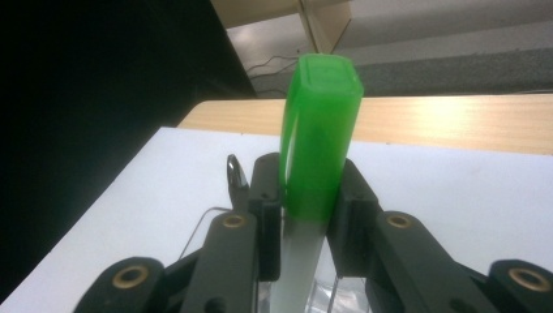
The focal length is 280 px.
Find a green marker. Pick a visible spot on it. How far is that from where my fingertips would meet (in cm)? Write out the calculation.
Where the fingertips would meet: pixel (298, 178), depth ~ 11.2 cm
Green marker: pixel (325, 94), depth ~ 6.9 cm
Ahead = object depth - fingertip depth = 6.9 - 11.2 = -4.3 cm
Right of the fingertips ~ 0.3 cm
Down from the fingertips ~ -2.4 cm
Distance = sqrt(ahead**2 + right**2 + down**2) = sqrt((-4.3)**2 + 0.3**2 + (-2.4)**2) = 4.9 cm
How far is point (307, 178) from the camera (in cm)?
8.1
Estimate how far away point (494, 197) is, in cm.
21.4
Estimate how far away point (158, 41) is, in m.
1.26
